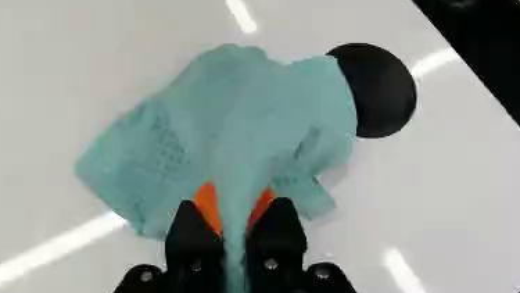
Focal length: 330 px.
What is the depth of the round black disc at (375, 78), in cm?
29.5
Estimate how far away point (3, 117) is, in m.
0.268
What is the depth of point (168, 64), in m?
0.288
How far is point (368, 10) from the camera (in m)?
0.313
